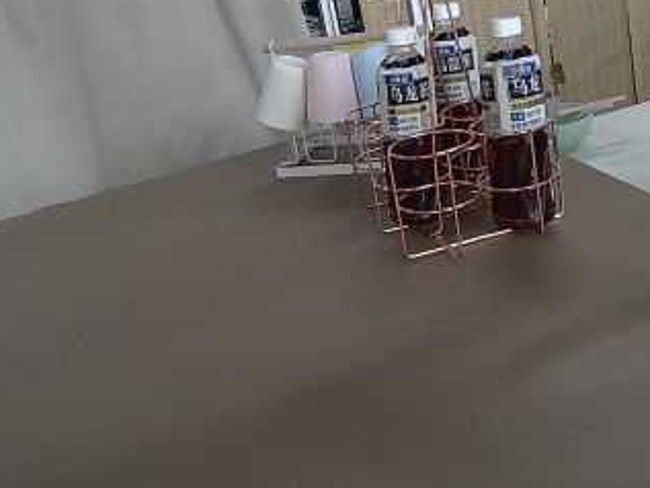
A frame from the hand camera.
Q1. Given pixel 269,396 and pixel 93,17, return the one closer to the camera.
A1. Pixel 269,396.

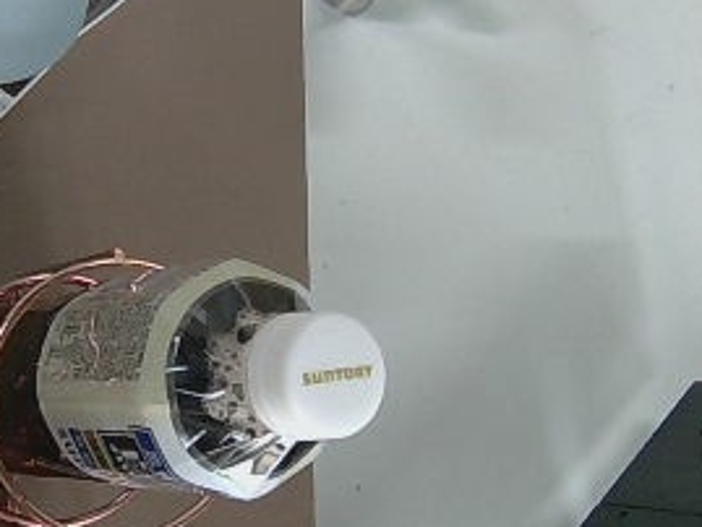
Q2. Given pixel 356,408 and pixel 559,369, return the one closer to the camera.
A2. Pixel 356,408.

